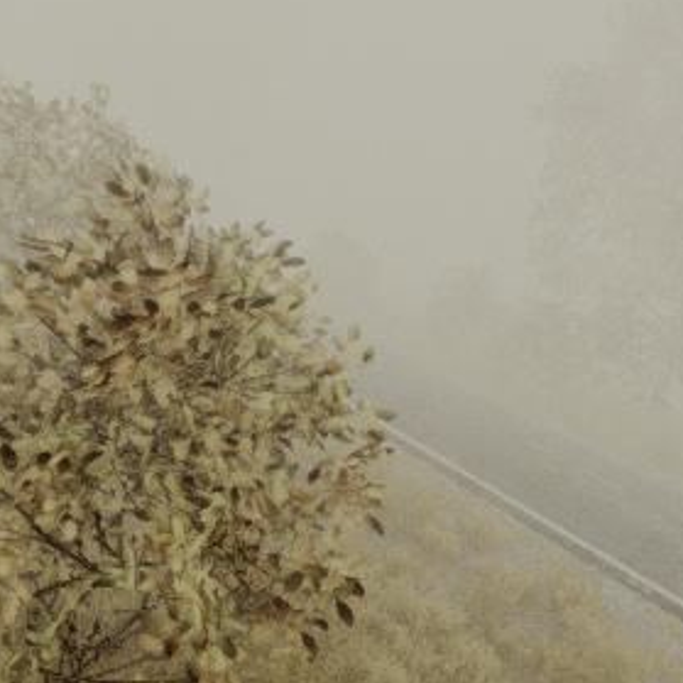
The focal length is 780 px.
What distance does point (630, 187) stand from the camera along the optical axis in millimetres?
27664

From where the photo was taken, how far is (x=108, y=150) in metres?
10.2

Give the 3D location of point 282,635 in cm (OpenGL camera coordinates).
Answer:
(-40, -213, -562)

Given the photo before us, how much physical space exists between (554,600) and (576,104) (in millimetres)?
20479

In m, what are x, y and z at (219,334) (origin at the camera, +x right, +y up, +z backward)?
(-0.55, 0.02, -3.69)

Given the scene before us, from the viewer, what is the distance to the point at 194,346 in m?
3.83

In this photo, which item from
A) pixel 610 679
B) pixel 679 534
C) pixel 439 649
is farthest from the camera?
pixel 679 534

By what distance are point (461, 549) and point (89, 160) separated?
21.6ft

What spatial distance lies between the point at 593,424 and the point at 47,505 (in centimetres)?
1970

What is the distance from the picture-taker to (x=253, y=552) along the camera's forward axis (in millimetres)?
3705

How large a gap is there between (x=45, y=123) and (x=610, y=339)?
60.5ft

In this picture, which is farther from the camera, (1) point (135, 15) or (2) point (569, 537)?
(1) point (135, 15)

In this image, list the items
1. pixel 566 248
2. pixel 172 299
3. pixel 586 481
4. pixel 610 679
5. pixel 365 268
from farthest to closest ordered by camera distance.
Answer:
1. pixel 365 268
2. pixel 566 248
3. pixel 586 481
4. pixel 610 679
5. pixel 172 299

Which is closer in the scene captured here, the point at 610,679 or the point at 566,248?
the point at 610,679

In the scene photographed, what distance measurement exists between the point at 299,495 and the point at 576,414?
1819 centimetres

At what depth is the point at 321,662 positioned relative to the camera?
5324 mm

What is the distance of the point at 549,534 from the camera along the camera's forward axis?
1013 cm

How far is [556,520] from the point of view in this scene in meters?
10.6

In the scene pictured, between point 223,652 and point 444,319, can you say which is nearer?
point 223,652

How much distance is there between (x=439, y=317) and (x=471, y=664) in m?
27.0
